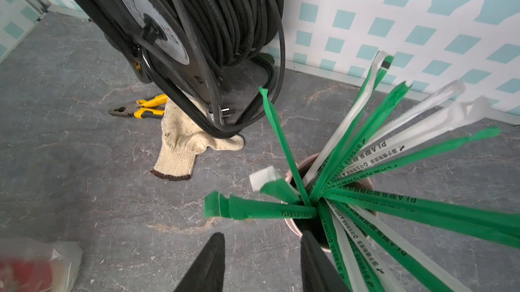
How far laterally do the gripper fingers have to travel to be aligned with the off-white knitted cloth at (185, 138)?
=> 14.3 centimetres left.
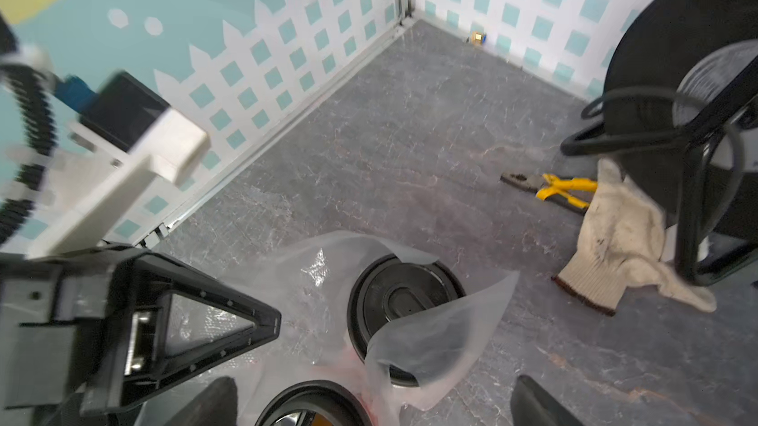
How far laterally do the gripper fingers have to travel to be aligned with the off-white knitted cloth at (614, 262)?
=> 28.9 centimetres right.
